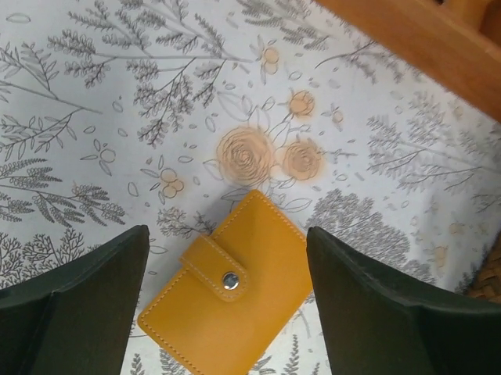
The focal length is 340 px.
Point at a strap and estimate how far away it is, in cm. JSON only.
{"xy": [207, 261], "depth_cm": 19.1}
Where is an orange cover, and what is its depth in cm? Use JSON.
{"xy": [214, 324], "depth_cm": 19.2}
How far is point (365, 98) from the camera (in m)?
0.248
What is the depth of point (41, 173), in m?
0.184
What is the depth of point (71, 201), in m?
0.189
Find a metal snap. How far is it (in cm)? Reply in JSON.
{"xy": [230, 279], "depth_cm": 19.3}
